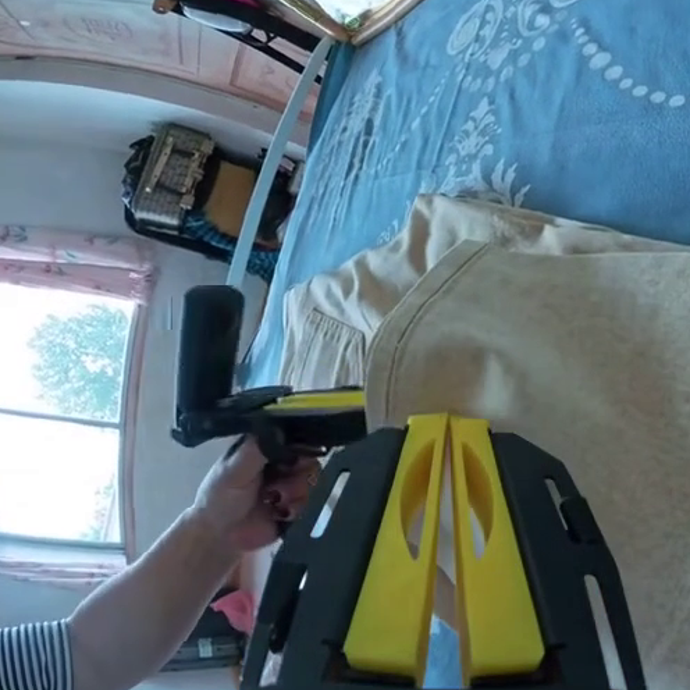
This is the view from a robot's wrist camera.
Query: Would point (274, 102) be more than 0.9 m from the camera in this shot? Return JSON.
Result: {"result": true}
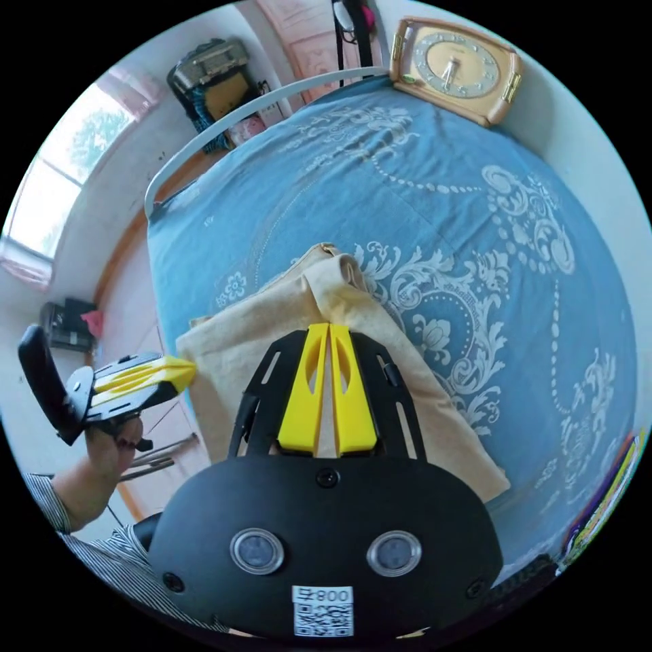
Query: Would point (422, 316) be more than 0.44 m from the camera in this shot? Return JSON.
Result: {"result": false}
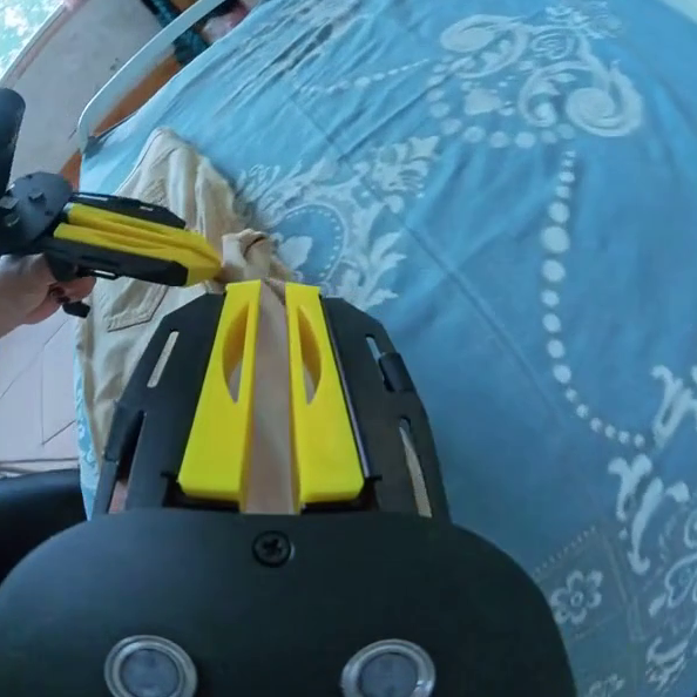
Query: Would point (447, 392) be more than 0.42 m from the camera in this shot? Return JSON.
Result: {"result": false}
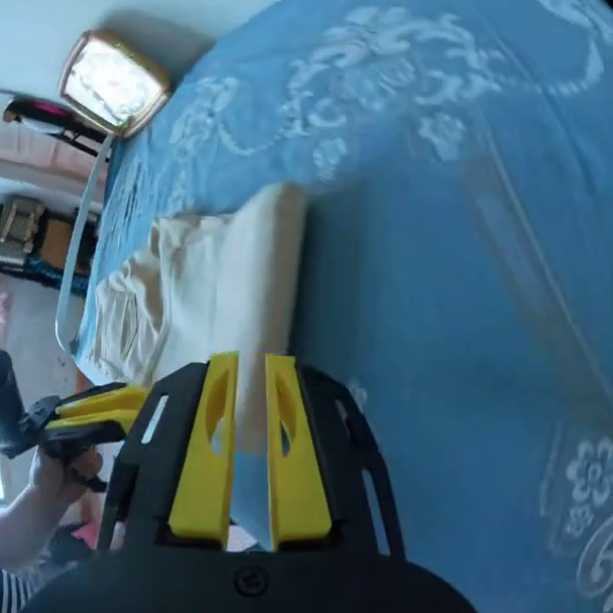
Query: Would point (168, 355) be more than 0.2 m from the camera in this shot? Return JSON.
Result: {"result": true}
